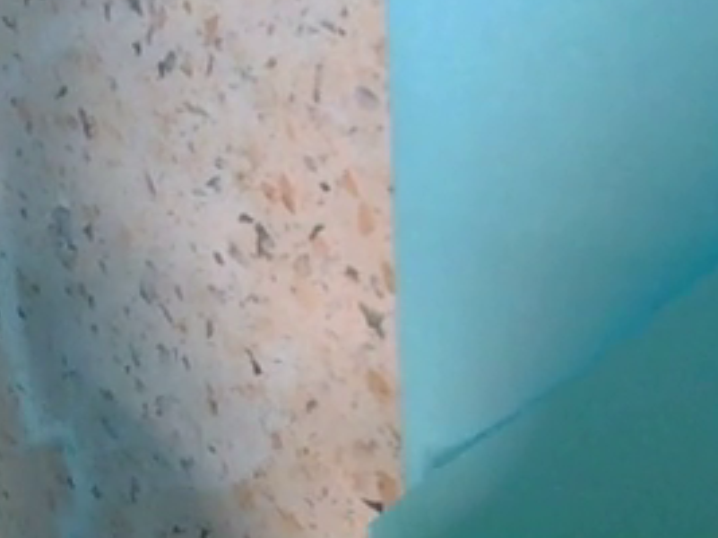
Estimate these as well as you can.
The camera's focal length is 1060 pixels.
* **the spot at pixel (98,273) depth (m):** 0.141
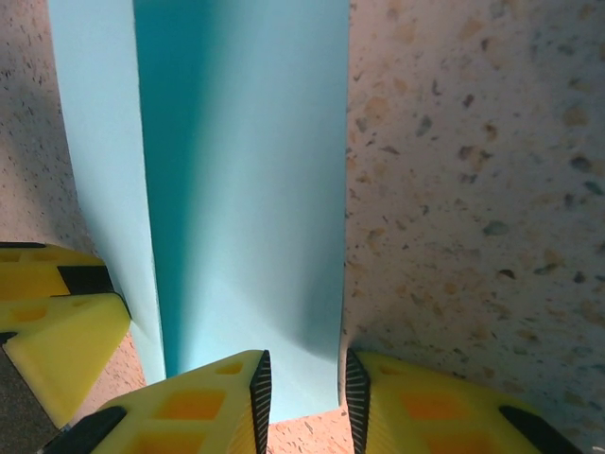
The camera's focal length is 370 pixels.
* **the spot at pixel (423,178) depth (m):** 0.065
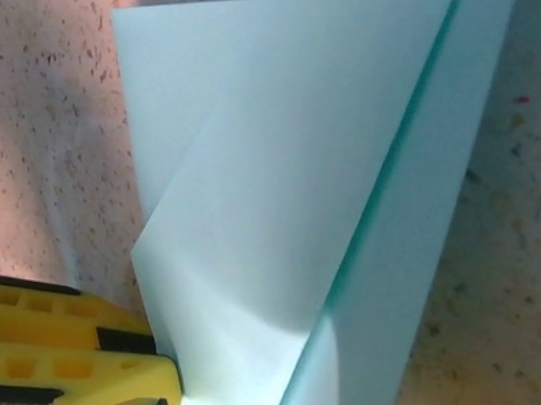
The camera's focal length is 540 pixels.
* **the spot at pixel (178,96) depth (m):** 0.120
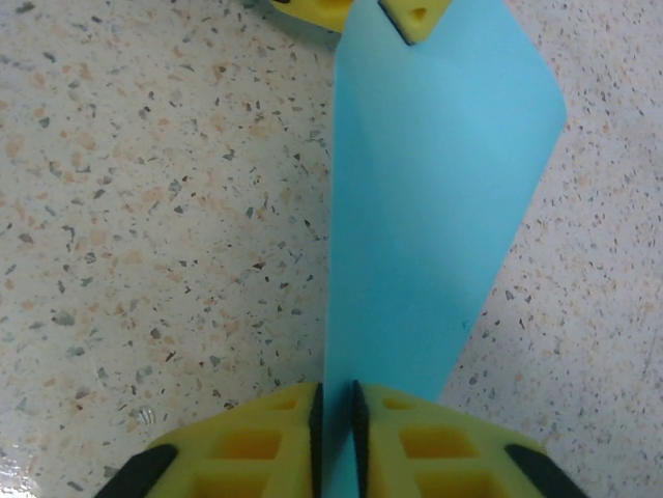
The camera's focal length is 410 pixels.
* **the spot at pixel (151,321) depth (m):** 0.103
